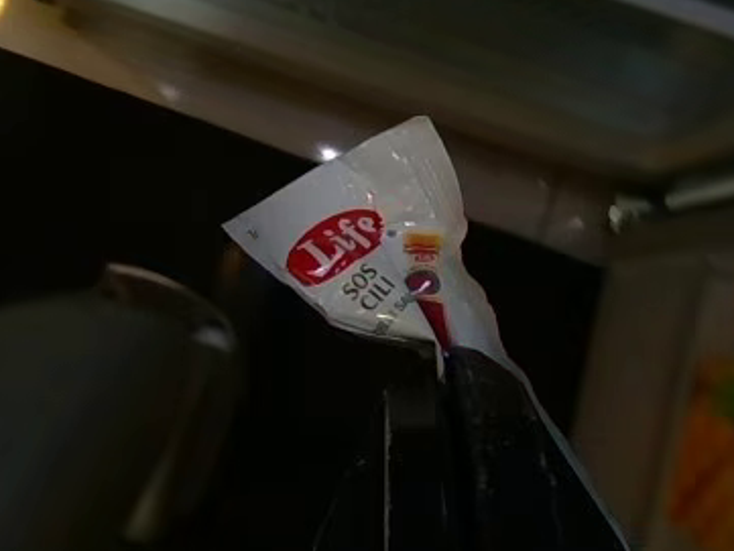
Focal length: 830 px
- Given the small sauce sachet @ (360, 236) and the point at (472, 397), return the one farther from the camera.
- the small sauce sachet @ (360, 236)
- How far is the point at (716, 3) from me, looking through this camera?
- 30.5 cm
- Tell me how far into the scene the point at (430, 334) sits, measured from the camera.
- 12.1 cm
- Measure how far the small sauce sachet @ (360, 236) and the point at (430, 334) are from each other.
- 2.2 cm
